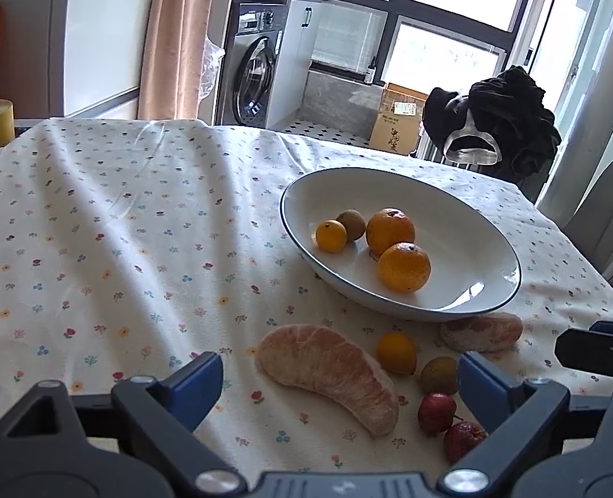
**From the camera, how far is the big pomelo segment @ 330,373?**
23.4cm.

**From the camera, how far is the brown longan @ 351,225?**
35.0cm.

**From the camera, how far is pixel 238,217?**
35.7cm.

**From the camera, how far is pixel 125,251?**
28.8cm.

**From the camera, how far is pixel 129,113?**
112.4cm.

